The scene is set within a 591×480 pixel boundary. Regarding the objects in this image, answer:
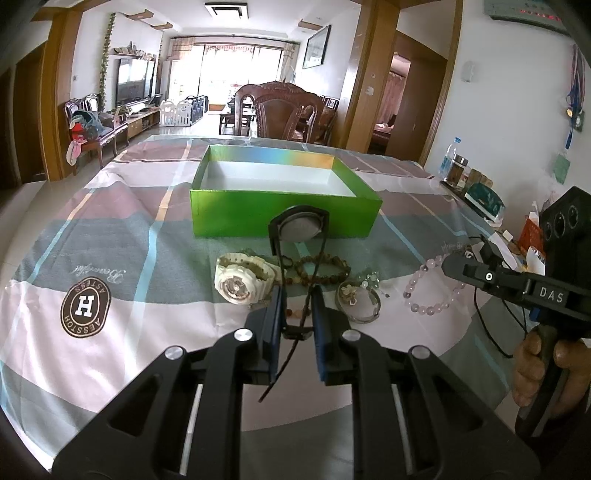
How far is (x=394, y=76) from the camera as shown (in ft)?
11.56

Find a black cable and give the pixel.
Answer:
(484,326)

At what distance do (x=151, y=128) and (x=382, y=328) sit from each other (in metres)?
5.13

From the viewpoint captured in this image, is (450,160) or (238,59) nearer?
(450,160)

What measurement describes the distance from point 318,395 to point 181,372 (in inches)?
5.90

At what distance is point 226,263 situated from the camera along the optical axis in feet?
0.77

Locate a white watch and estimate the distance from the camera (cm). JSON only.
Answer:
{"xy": [242, 279], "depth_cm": 20.7}

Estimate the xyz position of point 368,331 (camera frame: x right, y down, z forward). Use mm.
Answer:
(79, 106, 223)

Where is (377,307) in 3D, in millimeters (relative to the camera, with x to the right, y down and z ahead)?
(98, 89, 253)

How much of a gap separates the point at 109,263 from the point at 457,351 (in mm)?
457

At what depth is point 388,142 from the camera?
3418 millimetres

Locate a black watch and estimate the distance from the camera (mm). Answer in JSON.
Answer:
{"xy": [299, 227], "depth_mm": 135}

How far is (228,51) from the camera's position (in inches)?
160.79

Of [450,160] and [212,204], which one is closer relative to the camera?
[212,204]

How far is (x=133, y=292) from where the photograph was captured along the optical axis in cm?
19.7

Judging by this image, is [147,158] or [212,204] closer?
[212,204]

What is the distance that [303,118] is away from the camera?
105.8 cm

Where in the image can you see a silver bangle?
[358,301]

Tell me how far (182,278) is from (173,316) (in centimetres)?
5.1

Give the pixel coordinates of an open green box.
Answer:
(284,192)

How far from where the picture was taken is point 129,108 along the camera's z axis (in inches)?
106.83

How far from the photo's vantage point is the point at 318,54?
3098 millimetres

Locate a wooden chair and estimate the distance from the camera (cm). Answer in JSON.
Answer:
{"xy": [284, 115], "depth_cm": 102.3}
